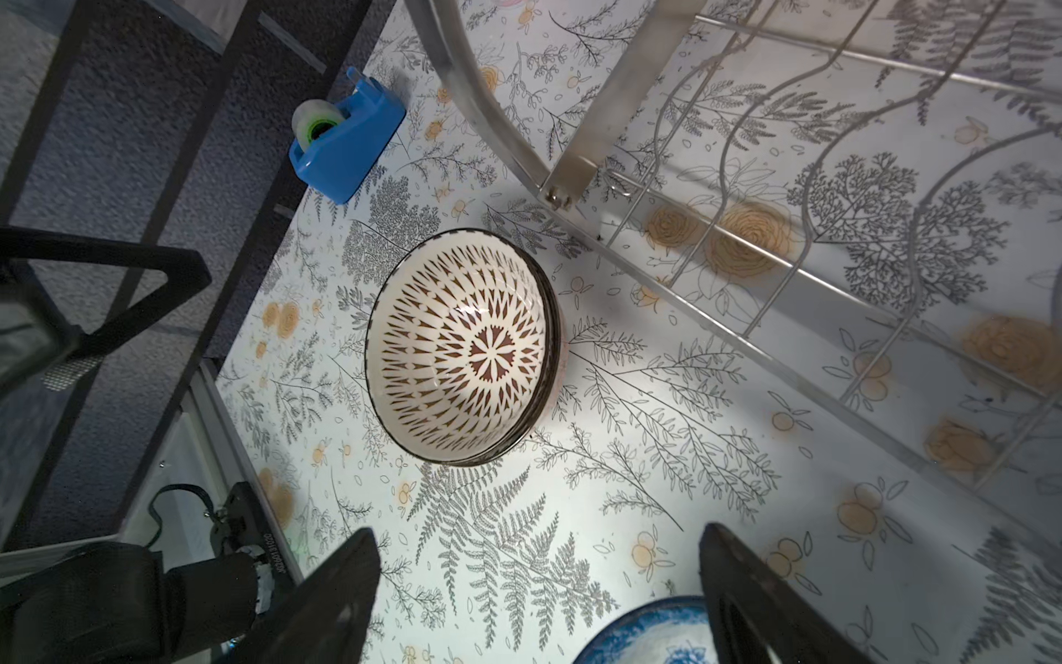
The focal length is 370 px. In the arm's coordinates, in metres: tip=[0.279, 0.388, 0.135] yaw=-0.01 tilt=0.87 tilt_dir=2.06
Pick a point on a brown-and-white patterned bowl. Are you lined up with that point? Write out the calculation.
Brown-and-white patterned bowl: pixel (466, 351)
Spot straight below the gripper: (650, 496)
Offset right in the picture ≈ -0.106 m
Offset up in the picture ≈ 0.079 m
Picture right, in the arm's axes = (cos(yaw), sin(yaw)) = (cos(-0.01), sin(-0.01)) = (1.000, -0.010)
Picture up, in the arm's axes = (-sin(yaw), cos(yaw)) = (0.010, 1.000)
Move = offset right × picture right + offset up × picture up = -0.106 × (1.000, -0.010) + 0.079 × (0.010, 1.000) = (-0.105, 0.080) m
Target = tip + move = (0.279, 0.388) + (-0.105, 0.080) = (0.174, 0.468) m
Length of the move = √((-0.105)² + 0.080²) = 0.132 m
Lined up (within 0.02 m)? 0.132 ≥ 0.02, so no
